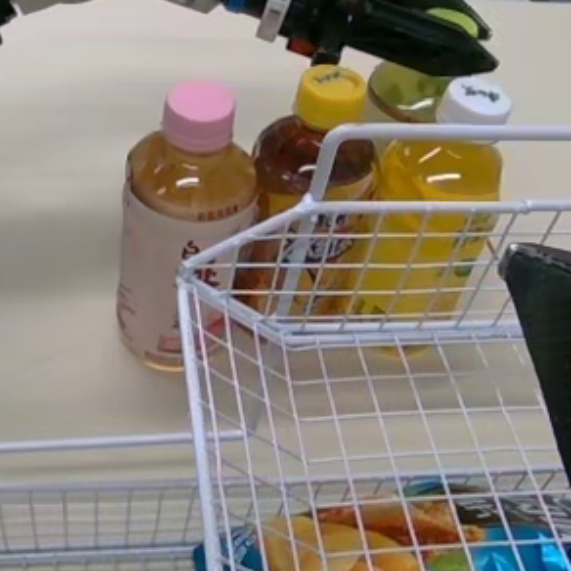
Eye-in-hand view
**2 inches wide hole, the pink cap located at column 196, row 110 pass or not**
yes

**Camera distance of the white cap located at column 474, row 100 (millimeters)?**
341

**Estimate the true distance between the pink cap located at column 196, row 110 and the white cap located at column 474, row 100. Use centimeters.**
12.6

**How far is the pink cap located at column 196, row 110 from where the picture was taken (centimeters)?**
32.4

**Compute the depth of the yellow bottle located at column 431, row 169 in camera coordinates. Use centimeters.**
35.2

